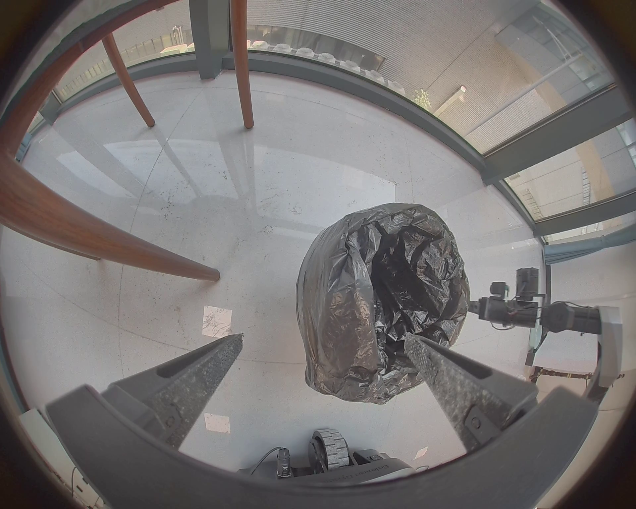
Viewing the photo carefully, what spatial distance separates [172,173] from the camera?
0.35m

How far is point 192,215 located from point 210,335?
286 millimetres

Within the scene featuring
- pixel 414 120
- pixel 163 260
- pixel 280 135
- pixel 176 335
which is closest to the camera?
pixel 163 260

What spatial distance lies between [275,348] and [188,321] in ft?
0.70

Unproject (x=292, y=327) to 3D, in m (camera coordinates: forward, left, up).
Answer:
(0.386, 0.060, -0.171)

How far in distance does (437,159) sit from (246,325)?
1047mm

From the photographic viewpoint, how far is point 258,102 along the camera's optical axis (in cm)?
45.0

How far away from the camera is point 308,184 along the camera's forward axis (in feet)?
1.49

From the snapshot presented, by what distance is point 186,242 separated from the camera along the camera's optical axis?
342mm

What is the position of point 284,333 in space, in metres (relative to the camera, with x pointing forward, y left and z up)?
(0.379, 0.078, -0.185)

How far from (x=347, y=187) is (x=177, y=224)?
0.47m

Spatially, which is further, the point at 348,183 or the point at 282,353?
the point at 348,183

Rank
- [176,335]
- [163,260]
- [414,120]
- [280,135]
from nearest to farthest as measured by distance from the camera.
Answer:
[163,260]
[176,335]
[280,135]
[414,120]

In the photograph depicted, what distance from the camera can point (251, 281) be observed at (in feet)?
1.23

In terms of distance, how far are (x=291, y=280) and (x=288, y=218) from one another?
0.15 meters

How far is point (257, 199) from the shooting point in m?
0.41

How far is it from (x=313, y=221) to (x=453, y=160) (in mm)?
869

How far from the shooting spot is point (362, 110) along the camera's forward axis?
22.88 inches

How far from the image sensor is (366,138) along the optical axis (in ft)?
1.82

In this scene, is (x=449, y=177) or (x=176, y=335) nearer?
(x=176, y=335)

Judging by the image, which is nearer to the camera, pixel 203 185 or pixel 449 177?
pixel 203 185

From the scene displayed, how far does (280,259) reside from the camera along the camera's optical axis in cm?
40.1

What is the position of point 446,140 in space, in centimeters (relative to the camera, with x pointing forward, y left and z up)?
(64.1, -65.3, 58.3)
